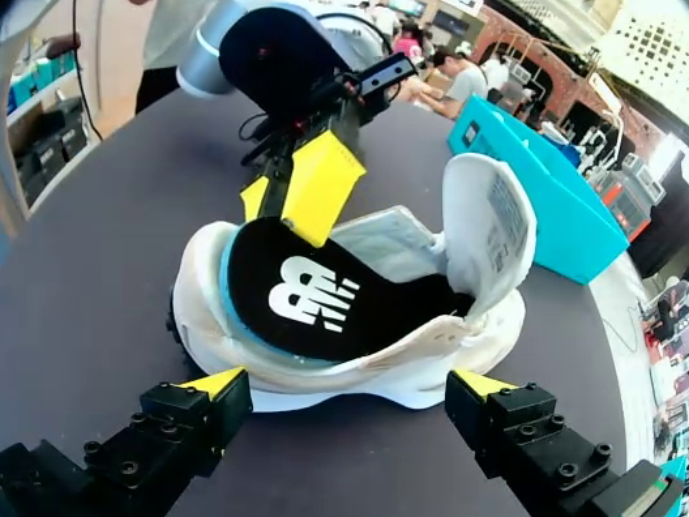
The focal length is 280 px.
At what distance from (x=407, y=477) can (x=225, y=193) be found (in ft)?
1.067

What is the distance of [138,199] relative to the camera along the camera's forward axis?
0.805 feet

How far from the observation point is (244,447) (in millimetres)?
145

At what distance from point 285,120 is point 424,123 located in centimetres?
59.2

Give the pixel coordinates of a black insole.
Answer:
(306, 293)

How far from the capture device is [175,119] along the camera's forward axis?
366 millimetres

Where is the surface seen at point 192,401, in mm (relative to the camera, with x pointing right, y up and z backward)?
(-45, -41, -63)

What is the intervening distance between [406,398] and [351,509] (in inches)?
3.75

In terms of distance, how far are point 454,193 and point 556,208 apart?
0.921 feet

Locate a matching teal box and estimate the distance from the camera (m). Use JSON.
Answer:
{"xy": [527, 174], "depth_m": 0.303}

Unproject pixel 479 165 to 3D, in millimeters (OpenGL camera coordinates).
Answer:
(63, 45, -114)

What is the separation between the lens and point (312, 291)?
126 mm

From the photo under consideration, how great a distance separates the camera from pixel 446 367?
0.541ft

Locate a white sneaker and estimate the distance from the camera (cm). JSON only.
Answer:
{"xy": [487, 234], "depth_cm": 12.3}

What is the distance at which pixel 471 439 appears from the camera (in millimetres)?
73

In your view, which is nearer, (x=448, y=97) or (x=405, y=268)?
(x=405, y=268)

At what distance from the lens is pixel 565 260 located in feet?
1.189

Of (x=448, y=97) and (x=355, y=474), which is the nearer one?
(x=355, y=474)

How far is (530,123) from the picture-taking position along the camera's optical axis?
481.4cm
